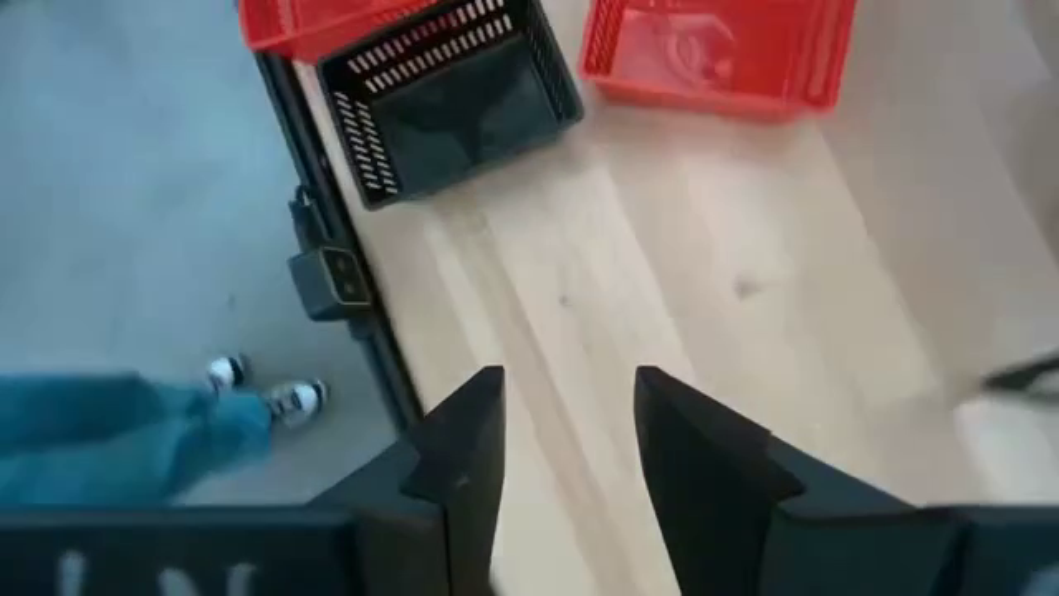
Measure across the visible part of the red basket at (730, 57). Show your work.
Physical size ≈ 16.4 cm
Opposite edges: (581, 60), (844, 60)
Apparent size = 844 - 581 = 263 px
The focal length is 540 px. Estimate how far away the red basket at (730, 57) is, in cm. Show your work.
Distance = focal length * physical size / apparent size = 540 * 16.4 / 263 = 33.7 cm
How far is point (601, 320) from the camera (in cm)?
37.8
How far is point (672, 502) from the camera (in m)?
0.089
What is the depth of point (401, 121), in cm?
40.7
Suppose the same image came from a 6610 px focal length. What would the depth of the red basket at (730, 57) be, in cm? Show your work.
Distance = focal length * physical size / apparent size = 6610 * 16.4 / 263 = 412.2 cm
